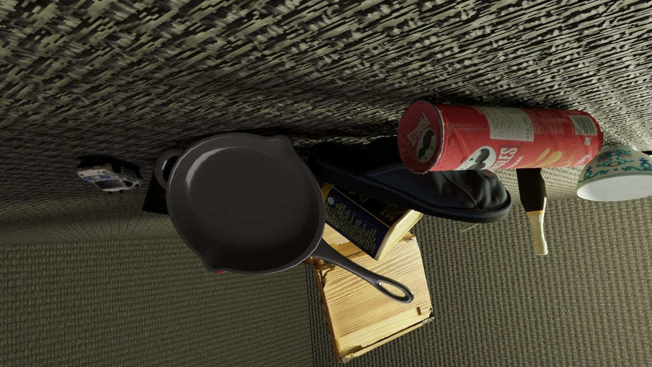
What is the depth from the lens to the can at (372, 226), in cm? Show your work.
Edge pixels: (322, 185), (422, 216)
Real span across the line of sight ≈ 14.1 cm
Span in the image = √((422 - 322)² + (216 - 185)²) = 105 px
Focal length ≈ 470 px
Depth = focal length × real span / span in the image = 470 × 14.1 / 105 = 63.1 cm
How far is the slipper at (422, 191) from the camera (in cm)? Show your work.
Edge pixels: (312, 147), (510, 208)
Real span across the line of sight ≈ 25.2 cm
Span in the image = √((510 - 312)² + (208 - 147)²) = 207 px
Depth = focal length × real span / span in the image = 470 × 25.2 / 207 = 57.2 cm
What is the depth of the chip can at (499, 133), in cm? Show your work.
Edge pixels: (396, 137), (603, 137)
Real span across the line of sight ≈ 22.5 cm
Span in the image = 603 - 396 = 207 px
Depth = focal length × real span / span in the image = 470 × 22.5 / 207 = 51.1 cm
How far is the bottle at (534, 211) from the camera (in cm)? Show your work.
Edge pixels: (529, 168), (541, 255)
Real span across the line of sight ≈ 16.1 cm
Span in the image = √((541 - 529)² + (255 - 168)²) = 88 px
Depth = focal length × real span / span in the image = 470 × 16.1 / 88 = 86.0 cm
